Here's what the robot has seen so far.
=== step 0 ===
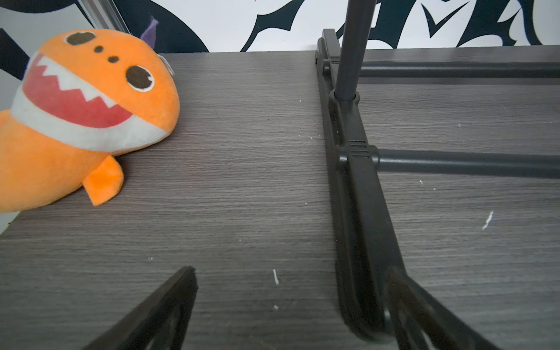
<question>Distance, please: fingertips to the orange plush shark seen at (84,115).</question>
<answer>Close to 206 millimetres.</answer>
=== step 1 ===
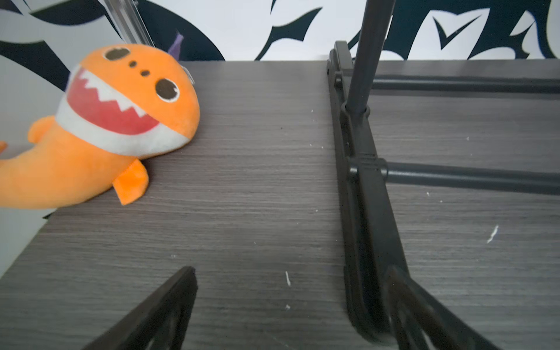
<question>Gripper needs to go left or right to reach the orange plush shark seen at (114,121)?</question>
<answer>Left, that's it.</answer>
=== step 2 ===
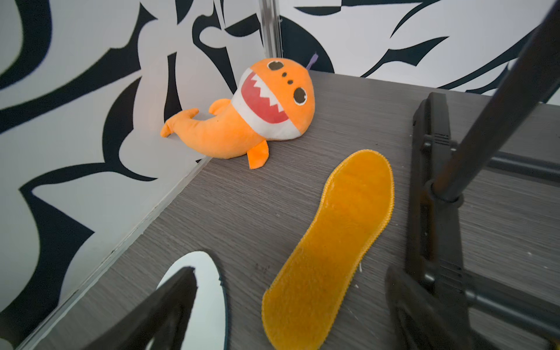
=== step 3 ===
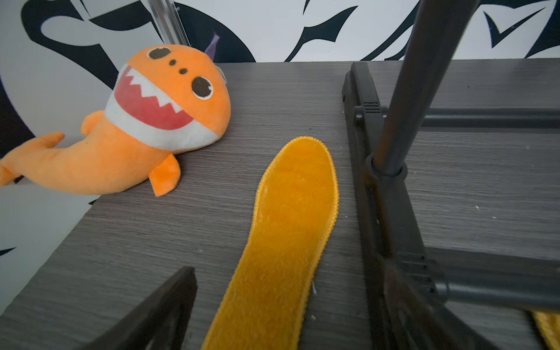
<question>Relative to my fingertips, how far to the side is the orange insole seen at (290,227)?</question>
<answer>5 millimetres right, approximately.</answer>
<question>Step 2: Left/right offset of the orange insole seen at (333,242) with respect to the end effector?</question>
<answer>Best guess: 49 millimetres right.</answer>
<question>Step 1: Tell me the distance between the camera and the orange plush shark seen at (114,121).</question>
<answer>Around 181 millimetres.</answer>
